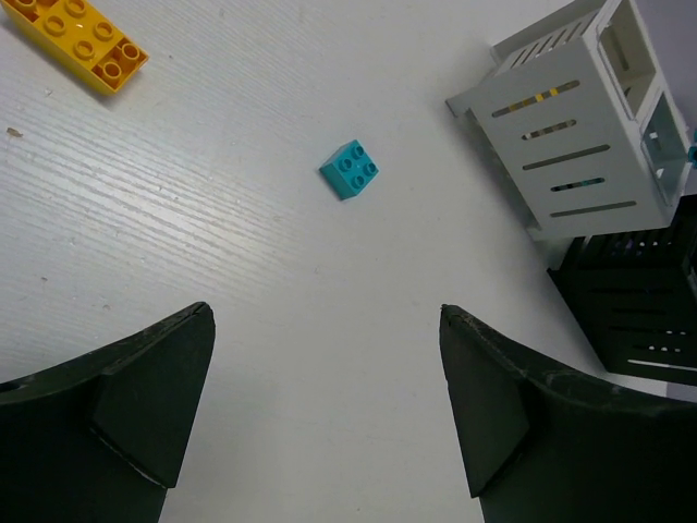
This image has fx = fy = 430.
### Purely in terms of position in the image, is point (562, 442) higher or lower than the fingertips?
lower

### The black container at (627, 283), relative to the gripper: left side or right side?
right

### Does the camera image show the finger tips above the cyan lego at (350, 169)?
no

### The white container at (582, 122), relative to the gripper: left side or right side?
right

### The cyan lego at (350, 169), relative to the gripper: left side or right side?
right

